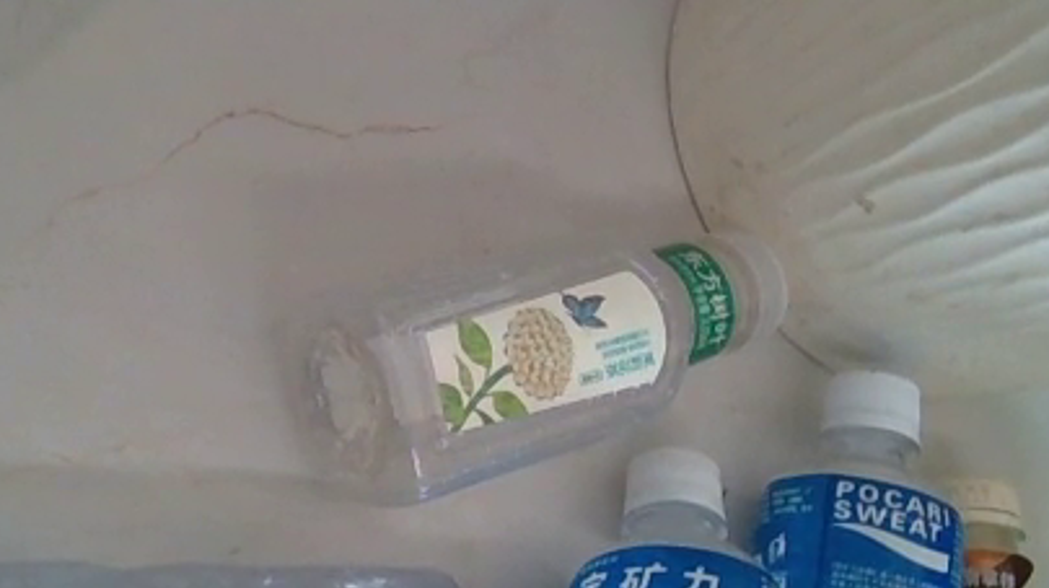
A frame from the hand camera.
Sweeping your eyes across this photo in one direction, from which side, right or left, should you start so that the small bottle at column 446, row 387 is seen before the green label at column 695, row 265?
Left
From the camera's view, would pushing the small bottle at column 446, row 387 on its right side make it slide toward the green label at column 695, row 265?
No
